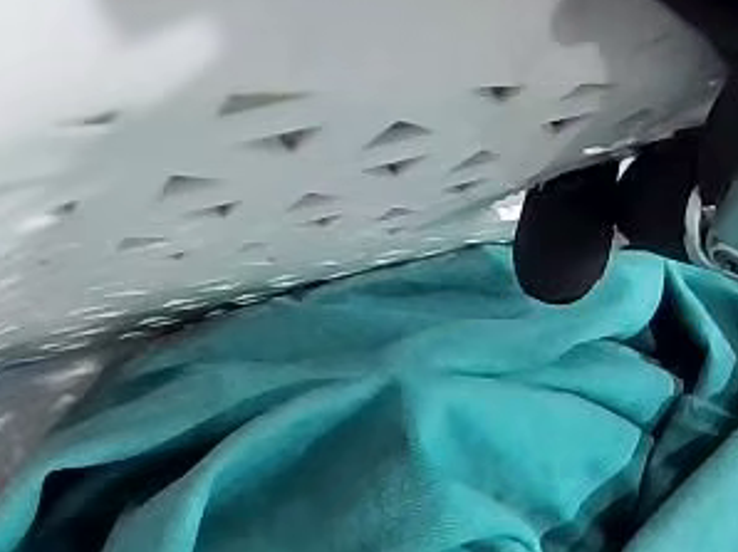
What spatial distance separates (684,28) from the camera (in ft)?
0.214

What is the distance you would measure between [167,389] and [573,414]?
0.081 metres

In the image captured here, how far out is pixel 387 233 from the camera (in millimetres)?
128

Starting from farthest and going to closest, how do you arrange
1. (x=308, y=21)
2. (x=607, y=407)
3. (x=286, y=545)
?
(x=607, y=407) → (x=286, y=545) → (x=308, y=21)

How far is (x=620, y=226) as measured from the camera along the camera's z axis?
0.115 m

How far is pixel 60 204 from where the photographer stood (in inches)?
3.00

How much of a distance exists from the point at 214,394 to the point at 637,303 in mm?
98

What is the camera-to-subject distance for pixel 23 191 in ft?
0.228

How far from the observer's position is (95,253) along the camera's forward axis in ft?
0.327

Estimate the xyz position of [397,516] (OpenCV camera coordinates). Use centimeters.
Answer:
(0.5, 3.9, 13.0)

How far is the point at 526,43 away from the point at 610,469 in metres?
0.130

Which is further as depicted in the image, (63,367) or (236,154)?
(63,367)

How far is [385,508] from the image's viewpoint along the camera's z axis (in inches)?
5.15

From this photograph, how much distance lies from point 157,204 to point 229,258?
0.117 ft

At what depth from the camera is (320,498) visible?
0.444ft

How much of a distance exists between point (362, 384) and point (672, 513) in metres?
0.074

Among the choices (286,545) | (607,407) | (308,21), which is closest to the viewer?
(308,21)

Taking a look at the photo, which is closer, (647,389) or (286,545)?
(286,545)

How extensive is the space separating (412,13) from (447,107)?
1.5 centimetres

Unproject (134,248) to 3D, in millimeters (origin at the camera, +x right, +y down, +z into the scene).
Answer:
(-29, -4, 102)

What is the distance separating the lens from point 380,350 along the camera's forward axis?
5.85 inches

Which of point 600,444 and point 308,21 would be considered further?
point 600,444

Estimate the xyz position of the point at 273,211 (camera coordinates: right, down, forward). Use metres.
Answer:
(-0.012, -0.008, 0.098)
